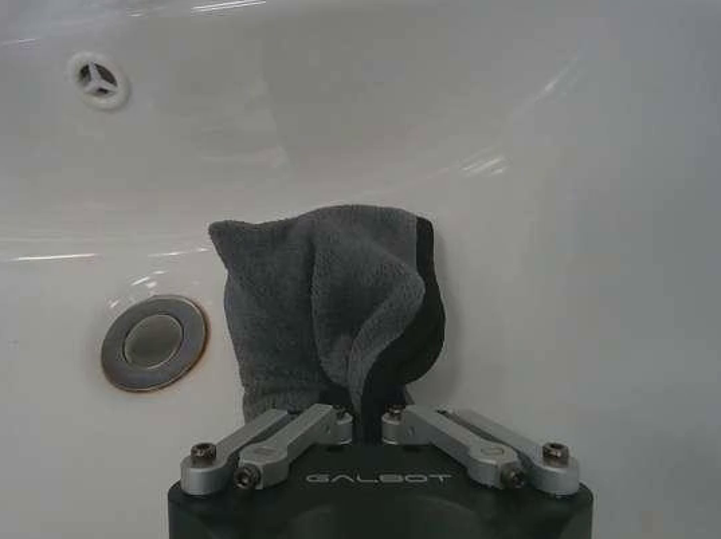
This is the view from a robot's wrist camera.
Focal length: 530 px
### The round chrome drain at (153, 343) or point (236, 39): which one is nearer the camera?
Point (236, 39)

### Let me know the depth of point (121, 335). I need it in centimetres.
Approx. 27.3 cm

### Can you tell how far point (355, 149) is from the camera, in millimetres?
Approx. 254 mm

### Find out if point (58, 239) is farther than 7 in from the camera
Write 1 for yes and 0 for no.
1

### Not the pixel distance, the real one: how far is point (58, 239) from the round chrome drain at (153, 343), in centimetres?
Approx. 8.5 cm

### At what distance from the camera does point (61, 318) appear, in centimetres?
Approx. 28.0 cm

